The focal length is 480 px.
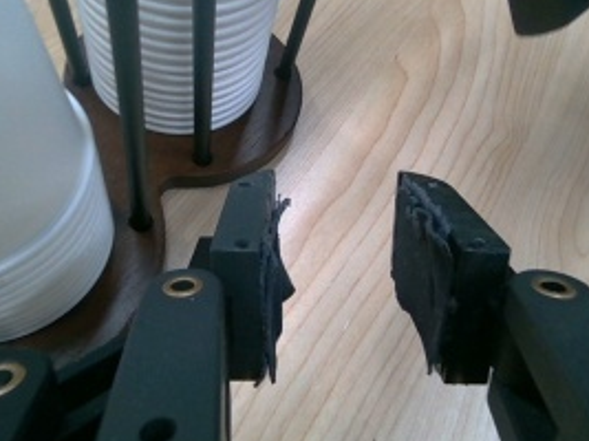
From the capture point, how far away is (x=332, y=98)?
0.245 m

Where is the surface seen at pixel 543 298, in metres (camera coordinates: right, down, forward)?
(0.035, 0.011, 0.068)

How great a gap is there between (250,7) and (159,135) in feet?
0.221

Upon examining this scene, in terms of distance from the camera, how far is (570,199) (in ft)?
0.809

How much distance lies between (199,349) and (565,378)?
43 mm

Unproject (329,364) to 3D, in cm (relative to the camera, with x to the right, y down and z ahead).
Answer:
(1.3, 5.4, 18.2)

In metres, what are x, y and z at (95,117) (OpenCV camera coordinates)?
(-0.083, -0.043, 0.198)

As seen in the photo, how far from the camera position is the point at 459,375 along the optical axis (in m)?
0.084

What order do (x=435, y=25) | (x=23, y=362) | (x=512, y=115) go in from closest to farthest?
1. (x=23, y=362)
2. (x=512, y=115)
3. (x=435, y=25)

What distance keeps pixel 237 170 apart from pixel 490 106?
0.504 feet

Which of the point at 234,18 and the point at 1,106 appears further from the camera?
the point at 234,18

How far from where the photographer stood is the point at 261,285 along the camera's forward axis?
0.076 m

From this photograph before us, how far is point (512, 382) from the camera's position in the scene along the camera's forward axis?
0.074m

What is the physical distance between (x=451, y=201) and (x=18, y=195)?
0.306 ft

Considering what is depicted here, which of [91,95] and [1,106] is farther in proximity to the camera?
[91,95]

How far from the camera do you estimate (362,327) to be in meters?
0.191

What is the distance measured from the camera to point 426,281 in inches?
3.44

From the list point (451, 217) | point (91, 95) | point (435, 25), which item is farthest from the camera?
point (435, 25)

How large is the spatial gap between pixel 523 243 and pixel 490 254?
0.173m

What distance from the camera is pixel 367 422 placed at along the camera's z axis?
0.175m

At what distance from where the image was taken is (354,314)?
0.193 metres

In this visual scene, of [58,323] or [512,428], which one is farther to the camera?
[58,323]

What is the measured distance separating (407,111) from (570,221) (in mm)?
98
